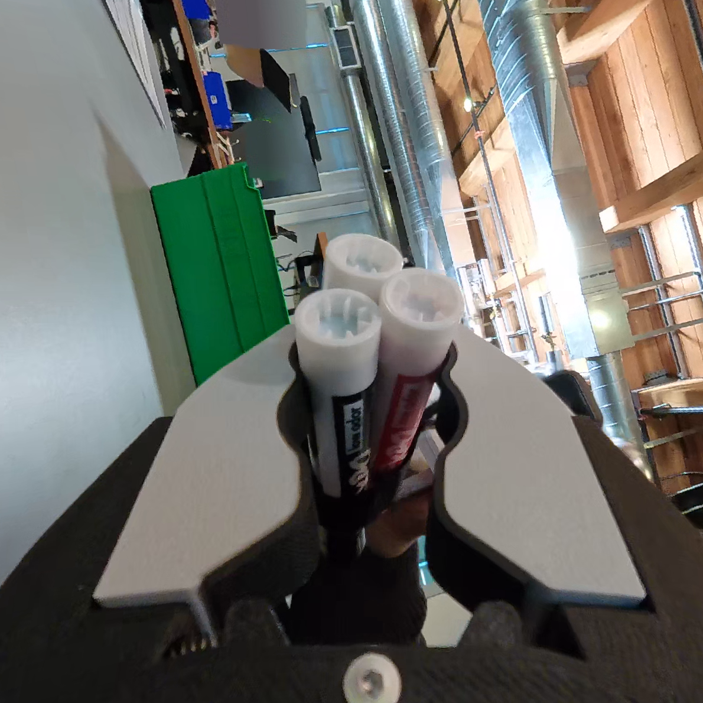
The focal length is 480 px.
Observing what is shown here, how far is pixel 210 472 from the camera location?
0.266 feet

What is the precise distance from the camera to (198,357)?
0.477 m

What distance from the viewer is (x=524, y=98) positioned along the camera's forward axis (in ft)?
9.642

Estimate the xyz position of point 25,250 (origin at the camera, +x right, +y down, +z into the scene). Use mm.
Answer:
(-125, -39, 194)

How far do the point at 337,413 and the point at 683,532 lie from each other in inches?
2.77

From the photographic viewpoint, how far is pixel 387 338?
0.344 ft

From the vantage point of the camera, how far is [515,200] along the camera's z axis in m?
4.789

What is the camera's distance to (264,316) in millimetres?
479

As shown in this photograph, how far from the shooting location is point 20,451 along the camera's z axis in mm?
157

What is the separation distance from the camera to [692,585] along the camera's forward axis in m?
0.060

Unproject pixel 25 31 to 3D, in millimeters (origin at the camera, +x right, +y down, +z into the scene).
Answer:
(-163, -161, 255)

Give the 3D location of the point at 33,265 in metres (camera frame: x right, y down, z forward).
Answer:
(-0.126, -0.034, 0.199)

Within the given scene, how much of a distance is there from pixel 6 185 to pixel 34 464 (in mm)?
108

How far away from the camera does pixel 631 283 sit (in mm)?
3438
